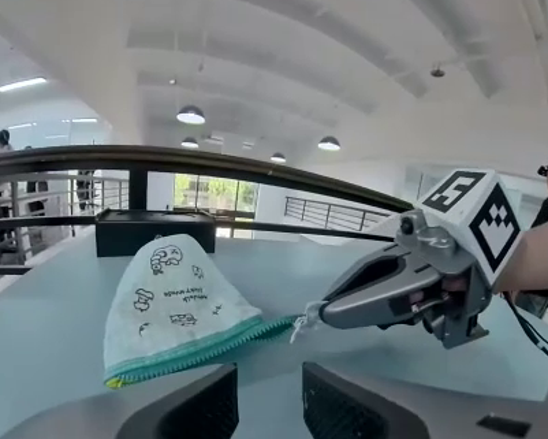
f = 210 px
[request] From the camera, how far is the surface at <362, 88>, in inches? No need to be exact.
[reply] The depth at the surface at <362, 88> is 165 in.
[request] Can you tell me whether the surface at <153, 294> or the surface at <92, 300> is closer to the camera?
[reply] Between the surface at <153, 294> and the surface at <92, 300>, the one that comes first in depth is the surface at <153, 294>.
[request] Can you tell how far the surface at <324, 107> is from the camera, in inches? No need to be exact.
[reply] Relative to the camera, the surface at <324, 107> sits at a depth of 197 in.
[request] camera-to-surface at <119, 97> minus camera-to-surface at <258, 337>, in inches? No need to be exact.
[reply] The surface at <119, 97> is more remote from the camera than the surface at <258, 337> by 130 in.
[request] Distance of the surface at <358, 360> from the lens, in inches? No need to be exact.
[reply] In camera coordinates, the surface at <358, 360> has a depth of 7 in.
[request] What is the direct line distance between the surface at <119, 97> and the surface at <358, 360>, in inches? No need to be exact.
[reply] The actual distance between the surface at <119, 97> and the surface at <358, 360> is close to 210 in.
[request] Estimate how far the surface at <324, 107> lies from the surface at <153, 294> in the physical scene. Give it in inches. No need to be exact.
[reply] Taking depth into account, the surface at <153, 294> and the surface at <324, 107> are 229 in apart.
